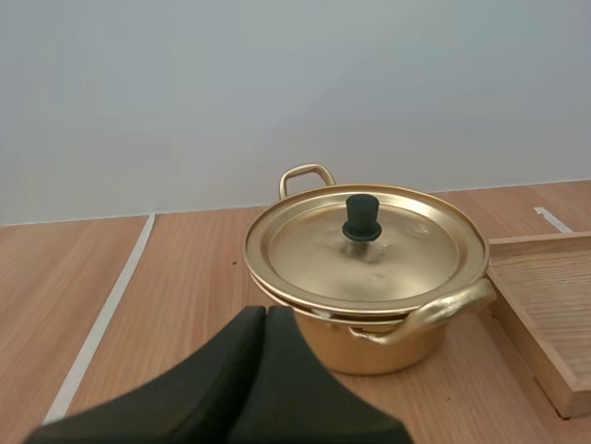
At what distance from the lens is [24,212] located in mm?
491

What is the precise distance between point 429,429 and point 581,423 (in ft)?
0.294

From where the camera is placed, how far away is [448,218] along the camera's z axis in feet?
0.998

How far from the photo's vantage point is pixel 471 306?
199 mm

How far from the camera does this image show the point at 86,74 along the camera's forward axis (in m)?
0.413

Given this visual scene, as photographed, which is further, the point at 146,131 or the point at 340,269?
the point at 146,131

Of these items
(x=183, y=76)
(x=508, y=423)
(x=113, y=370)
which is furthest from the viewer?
(x=183, y=76)

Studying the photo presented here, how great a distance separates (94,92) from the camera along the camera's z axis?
42.2cm

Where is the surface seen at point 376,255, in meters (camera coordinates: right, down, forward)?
(0.054, 0.022, 0.264)

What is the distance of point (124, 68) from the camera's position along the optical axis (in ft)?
1.349

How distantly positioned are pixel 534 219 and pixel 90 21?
0.497m

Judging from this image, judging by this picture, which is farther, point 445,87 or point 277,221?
point 445,87

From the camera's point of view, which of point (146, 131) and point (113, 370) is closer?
point (113, 370)

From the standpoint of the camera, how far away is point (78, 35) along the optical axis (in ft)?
1.292

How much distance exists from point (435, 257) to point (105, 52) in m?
0.367

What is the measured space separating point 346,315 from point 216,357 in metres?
0.146

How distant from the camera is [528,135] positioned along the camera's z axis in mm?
467

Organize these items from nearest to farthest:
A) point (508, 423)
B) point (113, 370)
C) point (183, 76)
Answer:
point (508, 423)
point (113, 370)
point (183, 76)

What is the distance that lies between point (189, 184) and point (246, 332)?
40.5 centimetres

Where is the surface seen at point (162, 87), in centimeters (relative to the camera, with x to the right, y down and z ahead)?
(-13.8, -14.0, 42.3)

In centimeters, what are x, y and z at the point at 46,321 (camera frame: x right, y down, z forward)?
(-21.0, 8.4, 34.5)

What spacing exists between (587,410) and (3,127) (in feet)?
1.861

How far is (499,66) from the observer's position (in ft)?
1.396
